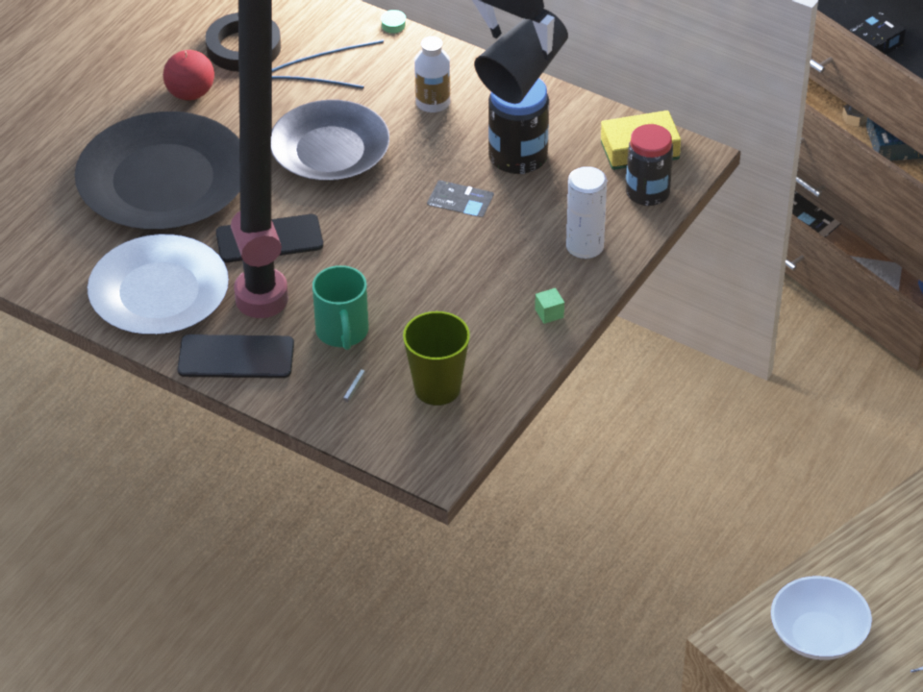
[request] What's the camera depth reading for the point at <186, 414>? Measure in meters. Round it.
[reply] The picture puts the point at <186, 414> at a depth of 4.2 m.
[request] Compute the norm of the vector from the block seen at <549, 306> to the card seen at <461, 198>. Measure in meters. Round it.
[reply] Between the block seen at <549, 306> and the card seen at <461, 198>, the distance is 0.3 m.
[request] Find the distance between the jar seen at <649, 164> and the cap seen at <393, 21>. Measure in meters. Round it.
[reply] The distance separating the jar seen at <649, 164> and the cap seen at <393, 21> is roughly 0.6 m.
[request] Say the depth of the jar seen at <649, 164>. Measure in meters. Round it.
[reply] The camera is separated from the jar seen at <649, 164> by 3.5 m.
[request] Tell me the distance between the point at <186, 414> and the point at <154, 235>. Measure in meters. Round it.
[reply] The 3D distance between the point at <186, 414> and the point at <154, 235> comes to 0.7 m.
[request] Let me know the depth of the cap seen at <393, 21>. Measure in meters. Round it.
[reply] In this image, the depth of the cap seen at <393, 21> is roughly 3.8 m.
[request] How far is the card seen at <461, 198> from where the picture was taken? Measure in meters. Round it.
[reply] The distance between the lens and the card seen at <461, 198> is 3.6 m.
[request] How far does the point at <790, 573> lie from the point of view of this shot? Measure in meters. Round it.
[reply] The picture puts the point at <790, 573> at a depth of 2.7 m.
